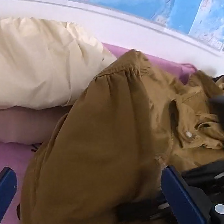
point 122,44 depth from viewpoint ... 479 mm
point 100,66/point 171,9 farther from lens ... point 171,9
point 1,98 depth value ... 207 mm
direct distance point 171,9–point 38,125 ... 414 mm
